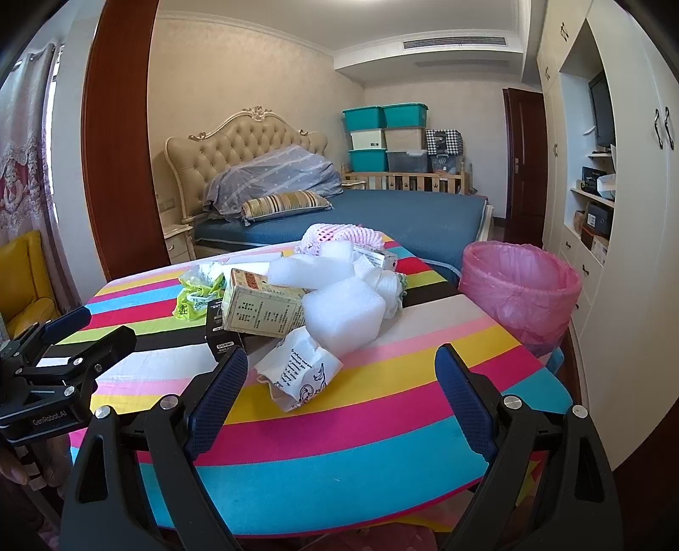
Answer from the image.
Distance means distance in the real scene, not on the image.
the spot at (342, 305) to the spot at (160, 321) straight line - 1.0 ft
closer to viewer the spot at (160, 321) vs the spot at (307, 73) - the spot at (160, 321)
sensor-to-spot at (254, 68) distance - 6.6 ft
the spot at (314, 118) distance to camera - 9.6 ft
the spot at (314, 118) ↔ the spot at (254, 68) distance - 3.6 ft
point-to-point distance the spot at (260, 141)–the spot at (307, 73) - 4.8 ft
